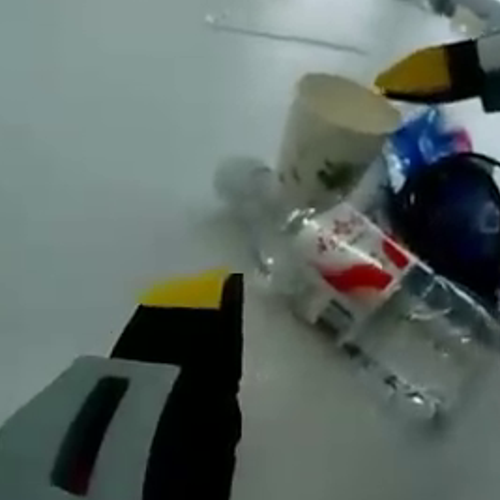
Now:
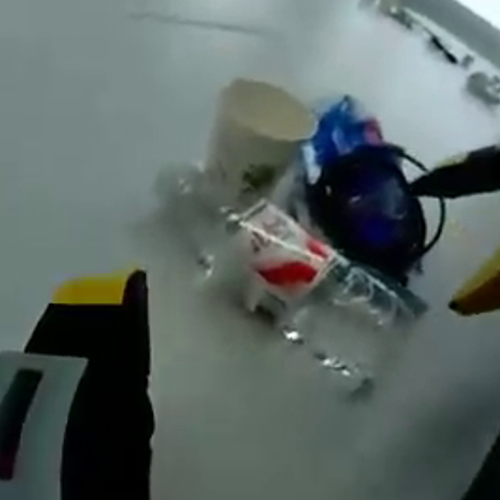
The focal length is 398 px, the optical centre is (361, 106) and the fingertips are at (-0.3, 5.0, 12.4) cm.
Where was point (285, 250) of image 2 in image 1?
[358, 253]
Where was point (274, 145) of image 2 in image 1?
[354, 138]
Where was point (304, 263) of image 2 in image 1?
[379, 267]
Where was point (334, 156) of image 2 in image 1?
[420, 165]
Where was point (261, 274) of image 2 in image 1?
[327, 280]
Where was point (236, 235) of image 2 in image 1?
[300, 237]
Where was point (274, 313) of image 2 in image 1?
[337, 327]
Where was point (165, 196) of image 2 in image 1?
[228, 194]
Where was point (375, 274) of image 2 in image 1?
[461, 288]
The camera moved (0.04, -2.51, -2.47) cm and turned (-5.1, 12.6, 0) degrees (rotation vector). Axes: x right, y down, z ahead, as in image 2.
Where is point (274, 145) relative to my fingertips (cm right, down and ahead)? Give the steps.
Match in image 1: (354, 138)
Lens distortion: small
Without the rotation = (354, 138) rotated by (5.1, -12.6, 0) degrees = (265, 103)
Parallax in y = 103 - 145 = -42 px
Pixels from centre = 103 - 106 = -3 px
Depth = (focal length * move down - pixels from centre * move ahead) / parallax = (398 * (-2.51) - (-3) * (-2.47)) / (-42) = (-998.98 - 7.41) / (-42) = -1006.39 / (-42) = 24.0 cm
Right of the camera = (x - centre x) * depth / focal length = (274 - 361) * 24.0 / 398 = -5.2 cm
Down from the camera = (y - centre y) * depth / focal length = (145 - 106) * 24.0 / 398 = 2.4 cm
From the fingertips = (right, down, depth) - fingertips = (-5.2, 2.4, 24.0) - (-0.3, 5.0, 12.4) = (-4.9, -2.6, 11.6) cm
Is that point where the fingertips would close? no
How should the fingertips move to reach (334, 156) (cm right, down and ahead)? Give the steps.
Match in image 1: (420, 165)
Lens distortion: small
Without the rotation = (420, 165) rotated by (5.1, -12.6, 0) degrees = (332, 129)
Parallax in y = 129 - 156 = -27 px
Pixels from centre = 129 - 106 = 23 px
Depth = (focal length * move down - pixels from centre * move ahead) / parallax = (398 * (-2.51) - 23 * (-2.47)) / (-27) = (-998.98 - (-56.81)) / (-27) = -942.17 / (-27) = 34.9 cm
Right of the camera = (x - centre x) * depth / focal length = (334 - 361) * 34.9 / 398 = -2.4 cm
Down from the camera = (y - centre y) * depth / focal length = (156 - 106) * 34.9 / 398 = 4.4 cm
From the fingertips = (right, down, depth) - fingertips = (-2.4, 4.4, 34.9) - (-0.3, 5.0, 12.4) = (-2.1, -0.6, 22.5) cm
Is that point where the fingertips would close? no
